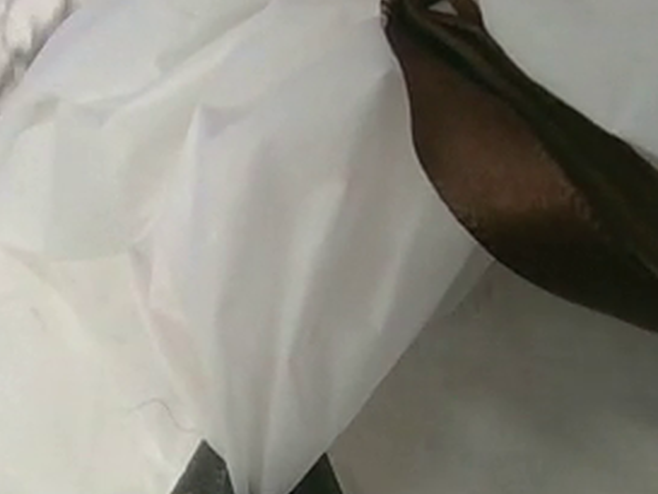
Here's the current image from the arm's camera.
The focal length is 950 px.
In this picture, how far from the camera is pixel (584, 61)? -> 134 mm
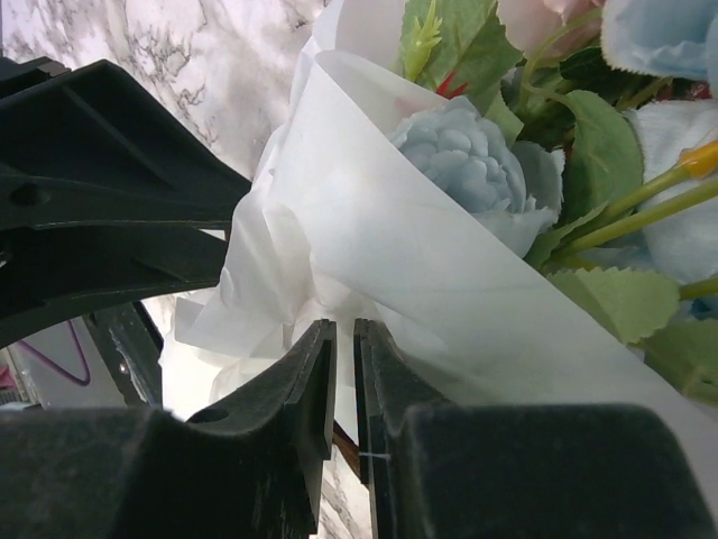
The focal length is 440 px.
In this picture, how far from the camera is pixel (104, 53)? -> 353 mm
